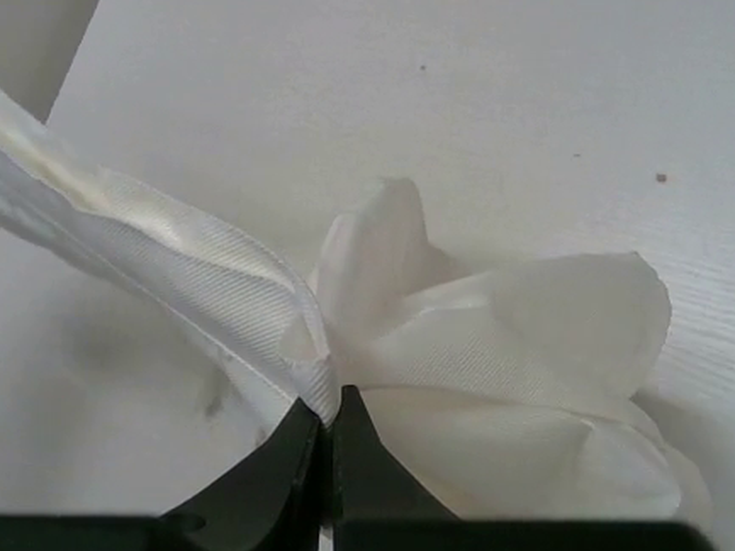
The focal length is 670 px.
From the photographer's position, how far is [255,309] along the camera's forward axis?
7.21 inches

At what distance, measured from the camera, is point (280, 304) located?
0.577 ft

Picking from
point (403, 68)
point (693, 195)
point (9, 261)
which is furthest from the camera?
point (9, 261)

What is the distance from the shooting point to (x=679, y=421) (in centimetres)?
35.2

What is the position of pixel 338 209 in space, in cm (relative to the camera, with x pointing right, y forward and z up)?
(-2.3, 52.2, 5.1)

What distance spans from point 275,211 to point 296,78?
0.123 metres

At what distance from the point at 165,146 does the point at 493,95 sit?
1.114 feet

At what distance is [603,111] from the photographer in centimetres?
43.3

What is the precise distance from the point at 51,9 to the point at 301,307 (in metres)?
0.847

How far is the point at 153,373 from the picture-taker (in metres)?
0.580

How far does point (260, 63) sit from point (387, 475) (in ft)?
1.917

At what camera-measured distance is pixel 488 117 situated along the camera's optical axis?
1.562 ft

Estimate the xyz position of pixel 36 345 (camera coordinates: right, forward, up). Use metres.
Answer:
(-0.348, 0.689, -0.073)

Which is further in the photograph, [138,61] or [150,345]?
[138,61]

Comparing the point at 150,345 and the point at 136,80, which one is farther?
the point at 136,80

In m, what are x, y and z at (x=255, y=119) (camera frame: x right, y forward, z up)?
(-0.100, 0.603, 0.138)

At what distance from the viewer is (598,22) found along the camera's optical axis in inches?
17.86

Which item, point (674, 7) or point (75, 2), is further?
point (75, 2)

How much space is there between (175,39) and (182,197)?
0.193 metres

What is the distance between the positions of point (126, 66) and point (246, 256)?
25.04 inches

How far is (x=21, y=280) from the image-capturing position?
73.9 cm

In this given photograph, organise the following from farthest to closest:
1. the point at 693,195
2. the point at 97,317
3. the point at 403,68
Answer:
1. the point at 97,317
2. the point at 403,68
3. the point at 693,195

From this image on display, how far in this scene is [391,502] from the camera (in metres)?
0.081
